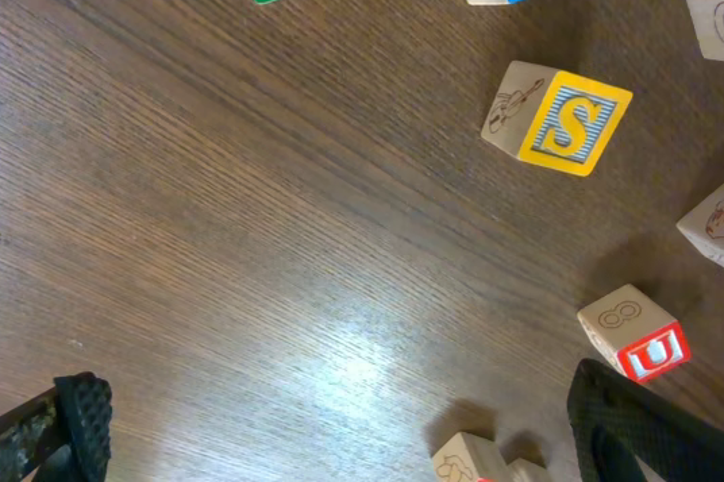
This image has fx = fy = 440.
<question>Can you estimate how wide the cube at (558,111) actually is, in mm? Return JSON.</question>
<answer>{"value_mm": 41}</answer>
